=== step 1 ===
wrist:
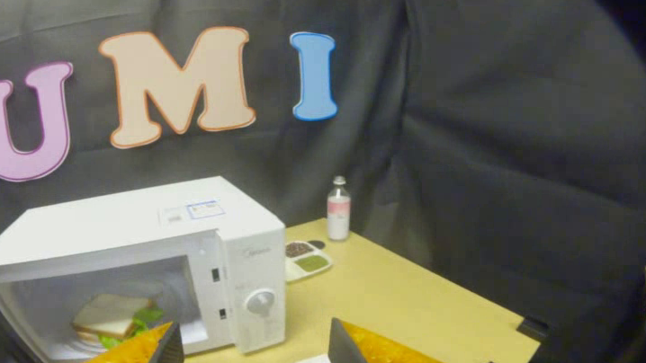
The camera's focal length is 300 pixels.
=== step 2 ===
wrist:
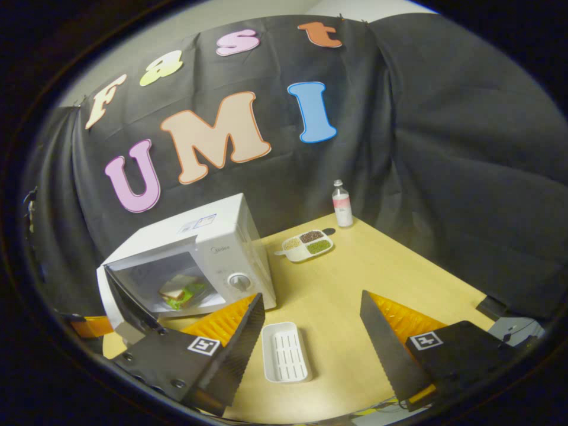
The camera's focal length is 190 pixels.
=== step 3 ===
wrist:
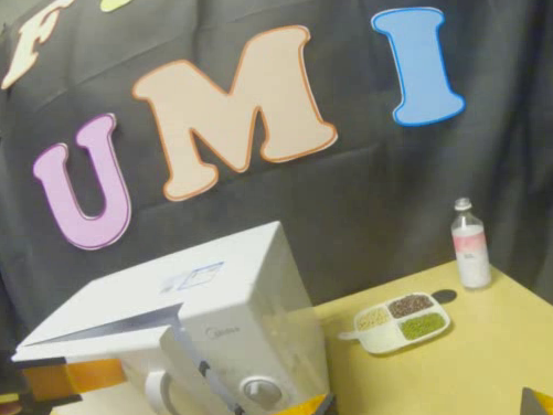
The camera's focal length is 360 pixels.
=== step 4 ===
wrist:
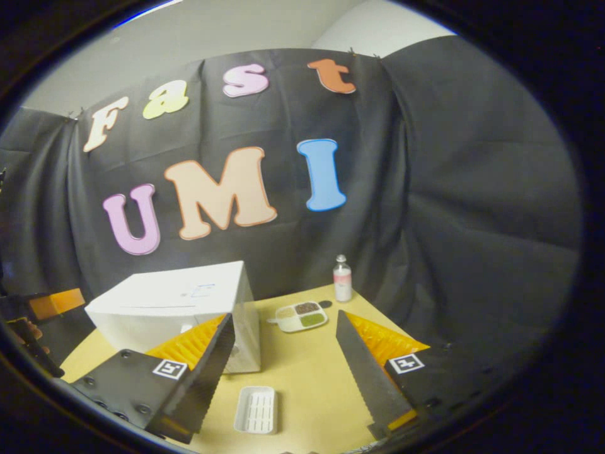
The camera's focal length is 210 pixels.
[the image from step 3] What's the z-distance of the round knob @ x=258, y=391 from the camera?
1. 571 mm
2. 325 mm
2
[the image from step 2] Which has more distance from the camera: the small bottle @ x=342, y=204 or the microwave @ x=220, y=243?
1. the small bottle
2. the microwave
1
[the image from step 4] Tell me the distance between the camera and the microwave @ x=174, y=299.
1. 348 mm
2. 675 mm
1
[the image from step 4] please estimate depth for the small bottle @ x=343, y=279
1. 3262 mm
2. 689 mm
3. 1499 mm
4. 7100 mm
2
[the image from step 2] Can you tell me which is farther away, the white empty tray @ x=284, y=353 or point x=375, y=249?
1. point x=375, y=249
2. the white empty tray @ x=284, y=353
1
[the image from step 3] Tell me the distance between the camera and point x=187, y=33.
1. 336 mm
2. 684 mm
2
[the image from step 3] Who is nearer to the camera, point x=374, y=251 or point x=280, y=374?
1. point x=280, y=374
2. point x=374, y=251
1
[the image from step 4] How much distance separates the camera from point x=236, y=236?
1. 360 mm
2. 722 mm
2
